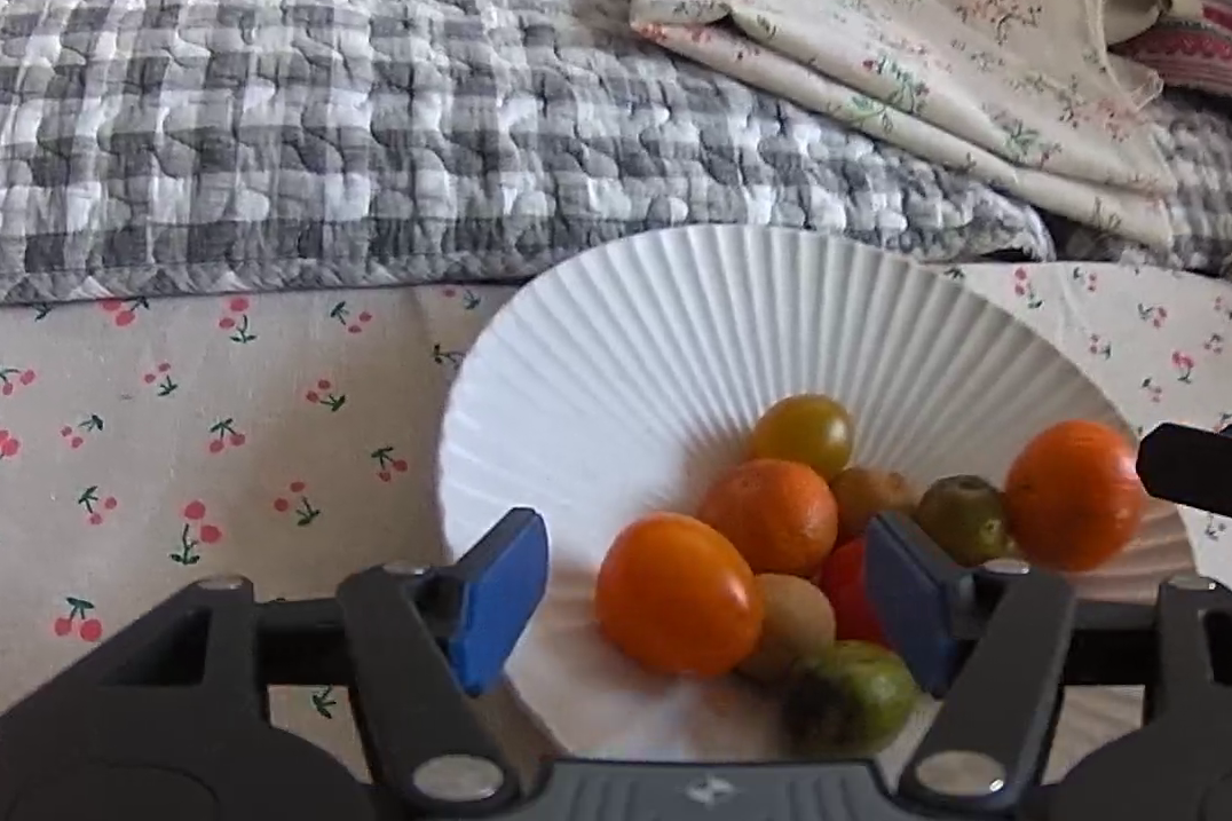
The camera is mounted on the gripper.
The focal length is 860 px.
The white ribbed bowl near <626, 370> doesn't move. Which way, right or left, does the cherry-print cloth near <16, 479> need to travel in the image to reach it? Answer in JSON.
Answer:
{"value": "right"}
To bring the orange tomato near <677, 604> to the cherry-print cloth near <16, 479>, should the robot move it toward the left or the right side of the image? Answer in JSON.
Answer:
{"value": "left"}
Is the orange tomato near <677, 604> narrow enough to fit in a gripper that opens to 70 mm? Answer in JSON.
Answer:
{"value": true}
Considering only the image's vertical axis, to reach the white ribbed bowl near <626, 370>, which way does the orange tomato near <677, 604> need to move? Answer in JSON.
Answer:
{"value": "up"}
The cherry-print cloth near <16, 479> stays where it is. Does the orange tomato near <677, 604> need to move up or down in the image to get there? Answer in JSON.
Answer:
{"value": "up"}
